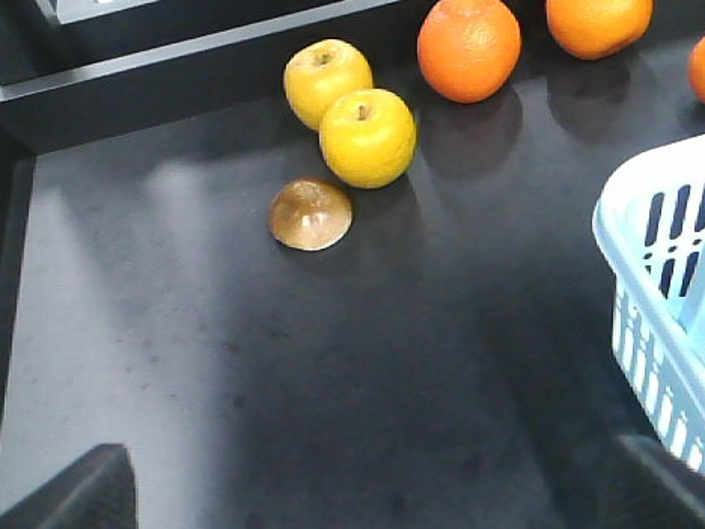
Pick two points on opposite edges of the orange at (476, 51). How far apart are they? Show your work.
Physical span ≈ 8.9 cm
Edges: (427, 17), (510, 75)
Apparent span = √((510 - 427)² + (75 - 17)²) = 101 px
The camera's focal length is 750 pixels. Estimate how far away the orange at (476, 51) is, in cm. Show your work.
Depth = focal length × physical span / apparent span = 750 × 8.9 / 101 = 66.1 cm
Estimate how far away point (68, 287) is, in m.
0.631
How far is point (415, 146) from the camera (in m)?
0.672
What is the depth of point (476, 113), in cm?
68.7
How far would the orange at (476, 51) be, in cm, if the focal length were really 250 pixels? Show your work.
Depth = focal length × physical span / apparent span = 250 × 8.9 / 101 = 22.0 cm
